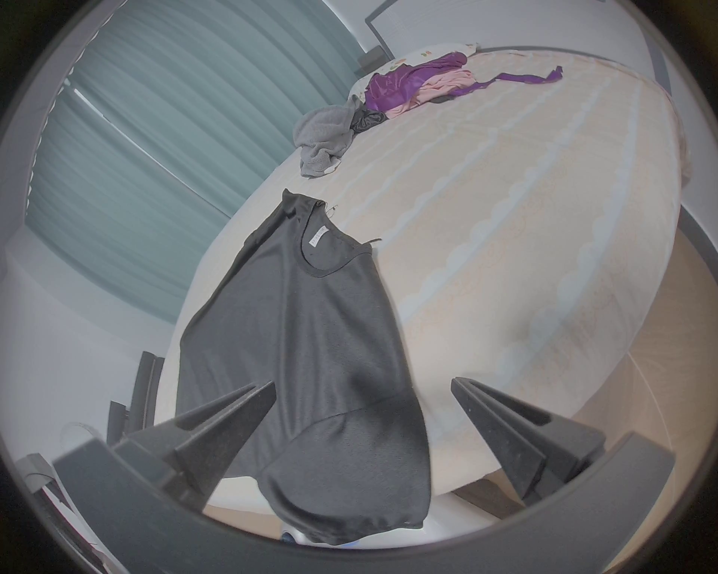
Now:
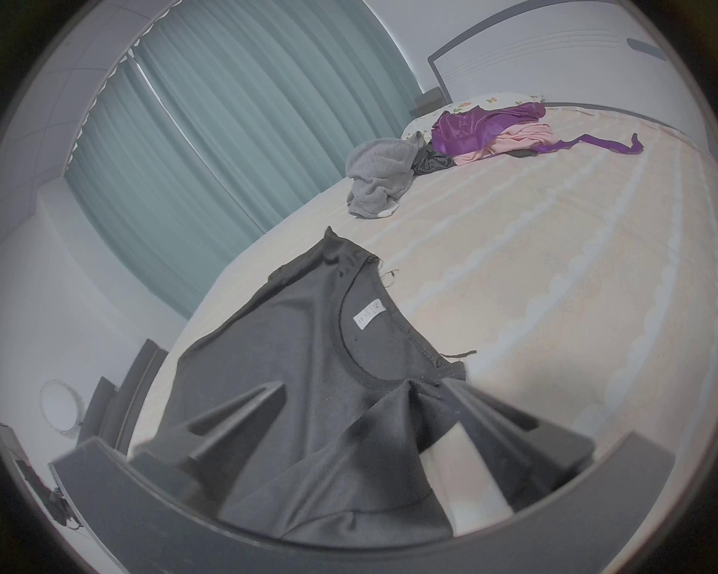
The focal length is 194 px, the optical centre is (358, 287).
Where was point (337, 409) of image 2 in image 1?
[302, 297]
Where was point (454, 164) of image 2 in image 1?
[387, 118]
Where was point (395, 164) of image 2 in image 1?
[334, 128]
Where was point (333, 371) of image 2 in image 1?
[299, 278]
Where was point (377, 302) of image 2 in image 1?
[323, 227]
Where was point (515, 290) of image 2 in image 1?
[410, 194]
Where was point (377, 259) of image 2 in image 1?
[323, 202]
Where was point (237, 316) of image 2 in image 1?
[224, 282]
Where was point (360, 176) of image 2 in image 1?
[305, 143]
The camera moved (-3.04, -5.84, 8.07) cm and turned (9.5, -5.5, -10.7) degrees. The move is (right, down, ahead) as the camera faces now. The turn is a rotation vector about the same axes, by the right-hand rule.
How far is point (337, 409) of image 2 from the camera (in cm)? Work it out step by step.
Same point in image 1: (302, 297)
Lens distortion: too large to triangulate
Depth by eye ≈ 13.7 cm
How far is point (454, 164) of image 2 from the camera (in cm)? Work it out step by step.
Same point in image 1: (387, 118)
Lens distortion: too large to triangulate
Depth by eye ≈ 34.9 cm
